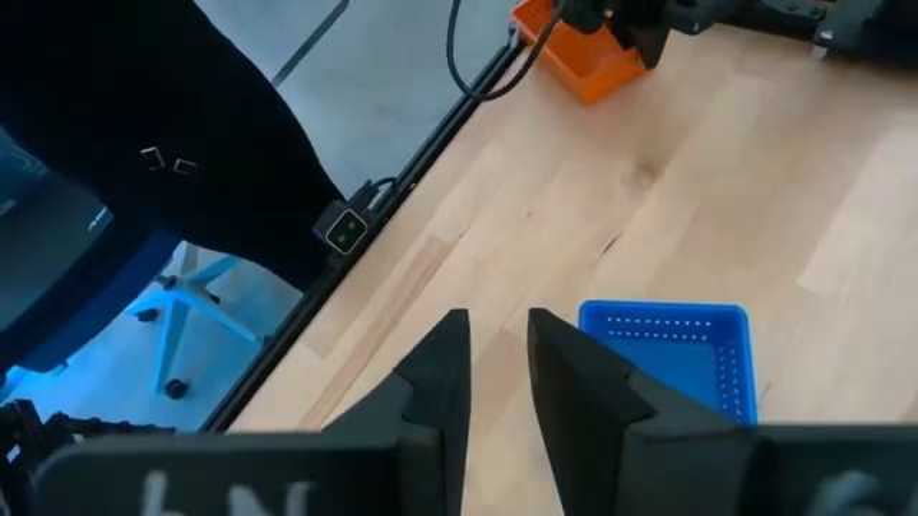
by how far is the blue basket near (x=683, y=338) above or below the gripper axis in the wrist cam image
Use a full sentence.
In the tool frame, the up-or-down offset from the tool line to the blue basket is 141 mm down.
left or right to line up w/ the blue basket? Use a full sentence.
With the gripper as reference, the blue basket sits to the right.
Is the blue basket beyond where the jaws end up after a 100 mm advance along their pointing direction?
yep
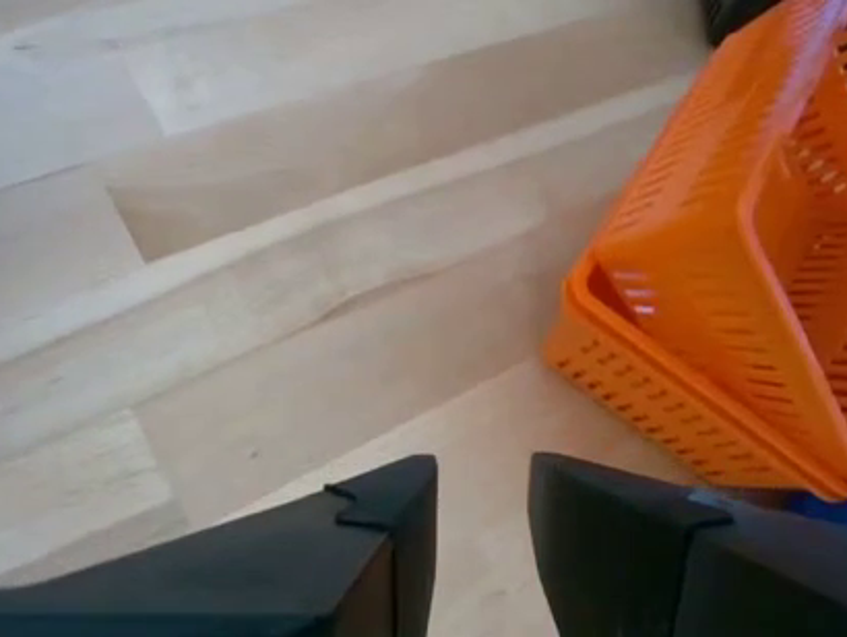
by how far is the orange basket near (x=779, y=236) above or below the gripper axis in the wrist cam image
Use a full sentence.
In the tool frame, the up-or-down offset from the tool line to the orange basket near (x=779, y=236) is 12 mm up.
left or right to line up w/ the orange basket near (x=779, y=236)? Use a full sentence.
With the gripper as reference, the orange basket near (x=779, y=236) sits to the right.
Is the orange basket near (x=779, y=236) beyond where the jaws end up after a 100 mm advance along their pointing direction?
yep
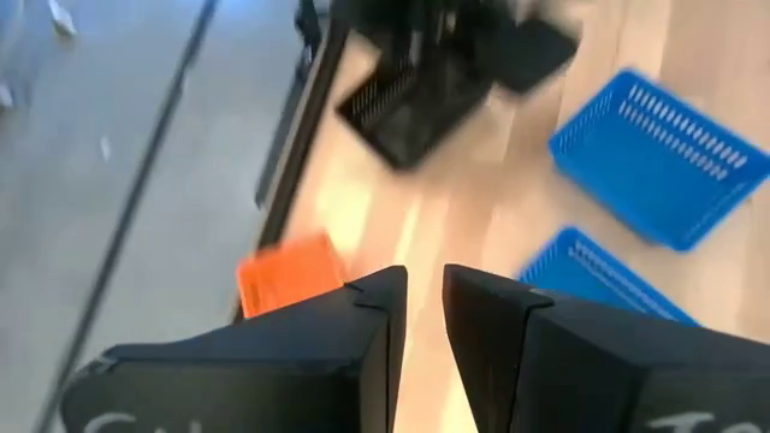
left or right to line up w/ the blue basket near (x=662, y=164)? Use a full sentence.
With the gripper as reference, the blue basket near (x=662, y=164) sits to the right.
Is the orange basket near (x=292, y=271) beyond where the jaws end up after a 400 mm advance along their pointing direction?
nope
